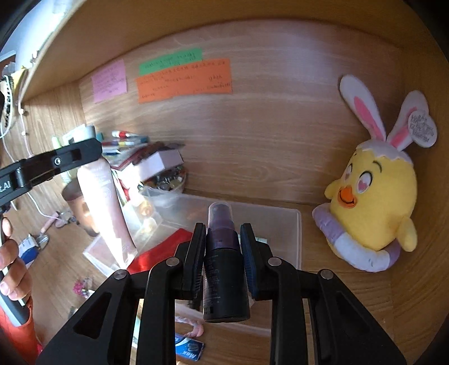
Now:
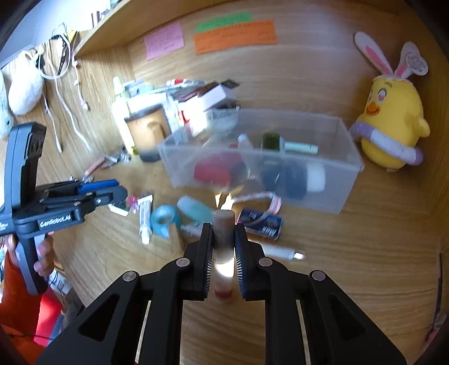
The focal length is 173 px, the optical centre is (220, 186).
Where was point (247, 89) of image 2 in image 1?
[195, 151]
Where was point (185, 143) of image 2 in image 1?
hidden
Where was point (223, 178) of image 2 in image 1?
hidden
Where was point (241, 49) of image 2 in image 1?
[188, 99]
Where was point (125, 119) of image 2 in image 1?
[63, 194]
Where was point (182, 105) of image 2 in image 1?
[119, 173]
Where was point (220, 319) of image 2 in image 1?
out of view
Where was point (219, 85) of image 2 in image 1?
[158, 152]
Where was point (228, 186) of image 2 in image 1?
hidden
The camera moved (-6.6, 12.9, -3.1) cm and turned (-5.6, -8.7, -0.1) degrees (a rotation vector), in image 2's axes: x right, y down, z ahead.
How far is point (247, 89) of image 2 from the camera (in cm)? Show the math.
Match in image 1: (195, 151)
Lens distortion: too large to triangulate
Depth by eye ≈ 37.4 cm
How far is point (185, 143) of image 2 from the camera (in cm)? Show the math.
Match in image 1: hidden, so can't triangulate
Depth by eye ≈ 27.9 cm
